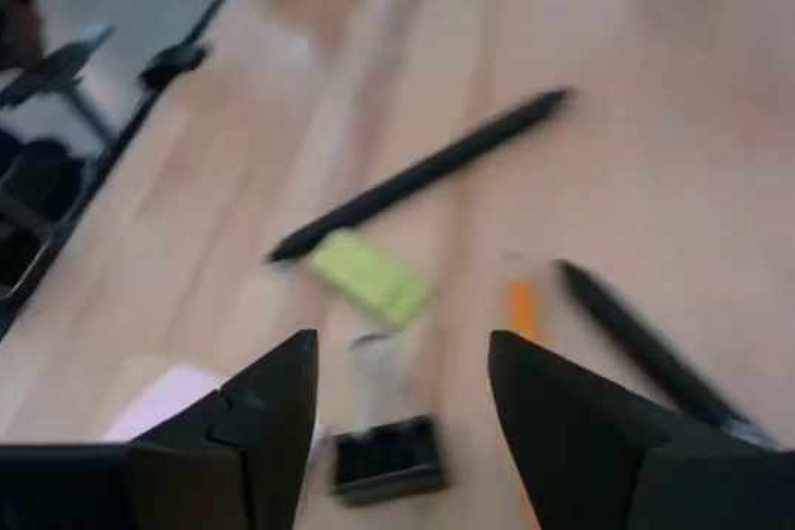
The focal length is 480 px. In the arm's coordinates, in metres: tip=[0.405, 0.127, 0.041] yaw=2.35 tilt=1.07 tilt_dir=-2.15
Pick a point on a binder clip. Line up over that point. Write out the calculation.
Binder clip: at (382, 452)
Where the gripper would land: (449, 422)
Offset right in the picture ≈ -0.020 m
Offset up in the picture ≈ -0.010 m
Picture right, in the arm's axes = (cos(yaw), sin(yaw)) = (cos(2.35), sin(2.35)) = (-0.703, 0.711)
Picture up, in the arm's axes = (-sin(yaw), cos(yaw)) = (-0.711, -0.703)
Move = offset right × picture right + offset up × picture up = -0.020 × (-0.703, 0.711) + (-0.010) × (-0.711, -0.703) = (0.021, -0.007) m
New position = tip + move = (0.405, 0.127) + (0.021, -0.007) = (0.426, 0.120) m
Distance to move = √(0.021² + (-0.007)²) = 0.022 m
Lined up before moving (within 0.02 m)? 0.022 ≥ 0.02, so no
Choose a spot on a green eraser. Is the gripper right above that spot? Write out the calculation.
Green eraser: at (367, 277)
Where the gripper would land: (449, 422)
Offset right in the picture ≈ -0.024 m
Offset up in the picture ≈ 0.056 m
Picture right, in the arm's axes = (cos(yaw), sin(yaw)) = (cos(2.35), sin(2.35)) = (-0.703, 0.711)
Picture up, in the arm's axes = (-sin(yaw), cos(yaw)) = (-0.711, -0.703)
Move = offset right × picture right + offset up × picture up = -0.024 × (-0.703, 0.711) + 0.056 × (-0.711, -0.703) = (-0.023, -0.056) m
New position = tip + move = (0.405, 0.127) + (-0.023, -0.056) = (0.382, 0.071) m
Distance to move = √((-0.023)² + (-0.056)²) = 0.061 m
Lined up (within 0.02 m)? 0.061 ≥ 0.02, so no
